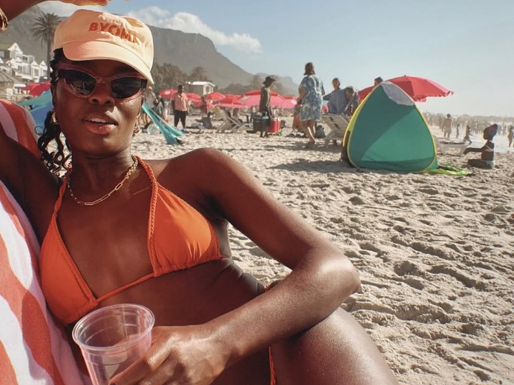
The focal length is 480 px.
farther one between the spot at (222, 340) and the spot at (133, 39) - the spot at (133, 39)
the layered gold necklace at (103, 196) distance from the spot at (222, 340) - 31.8 cm
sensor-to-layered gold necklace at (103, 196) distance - 71.2 cm
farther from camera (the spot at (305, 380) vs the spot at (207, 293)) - the spot at (207, 293)
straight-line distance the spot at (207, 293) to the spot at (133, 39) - 39.4 cm
